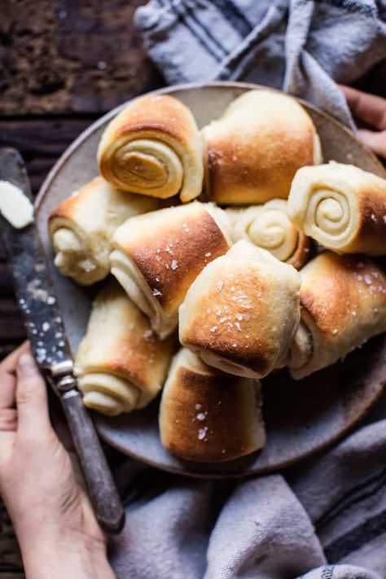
the wooden knife handle located at x=93, y=465 distance to camera - 24.1 inches
camera depth of point x=257, y=452 - 24.2 inches
point x=202, y=375 distance from lens - 22.6 inches
point-to-point distance point x=202, y=375–the wooden knife handle located at x=93, y=465 - 4.0 inches
point x=219, y=111 distance from lens - 25.2 inches
